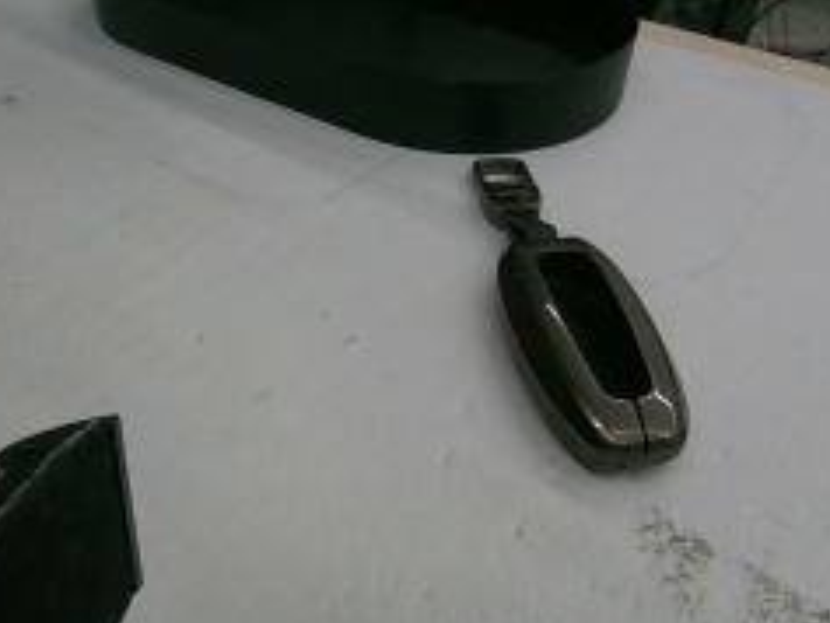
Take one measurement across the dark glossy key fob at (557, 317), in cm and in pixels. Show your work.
True span ≈ 3.8 cm
Endpoints: (511, 341), (627, 283)
Apparent span = √((627 − 511)² + (341 − 283)²) = 130 px
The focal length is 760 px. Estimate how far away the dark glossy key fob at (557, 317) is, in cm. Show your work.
Distance from the camera = focal length × true span / apparent span = 760 × 3.8 / 130 = 22.2 cm
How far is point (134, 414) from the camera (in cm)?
20.2
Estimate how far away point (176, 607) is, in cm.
16.4
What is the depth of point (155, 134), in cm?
31.2
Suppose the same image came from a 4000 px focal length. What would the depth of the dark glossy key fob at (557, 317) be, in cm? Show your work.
Distance from the camera = focal length × true span / apparent span = 4000 × 3.8 / 130 = 116.9 cm
